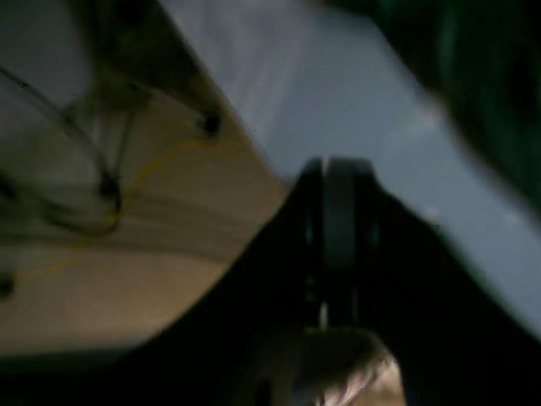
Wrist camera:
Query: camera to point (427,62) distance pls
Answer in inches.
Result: 9.4 inches.
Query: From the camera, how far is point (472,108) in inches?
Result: It's roughly 8.7 inches from the lens.
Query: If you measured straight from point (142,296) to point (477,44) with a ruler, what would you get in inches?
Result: About 46.4 inches apart.
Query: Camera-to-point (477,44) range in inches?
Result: Roughly 8.8 inches from the viewpoint.
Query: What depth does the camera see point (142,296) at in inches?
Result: Around 48.5 inches.
